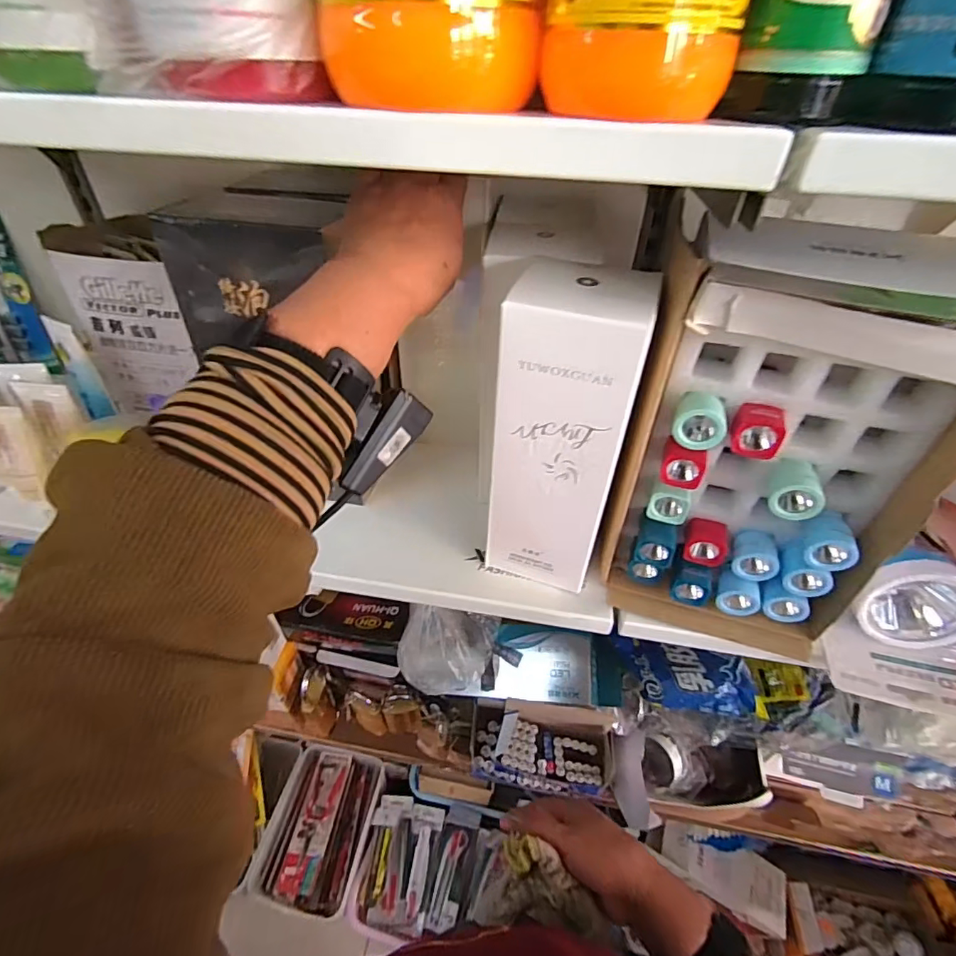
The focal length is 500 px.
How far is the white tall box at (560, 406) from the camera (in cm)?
36.1
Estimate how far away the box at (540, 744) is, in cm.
60.4
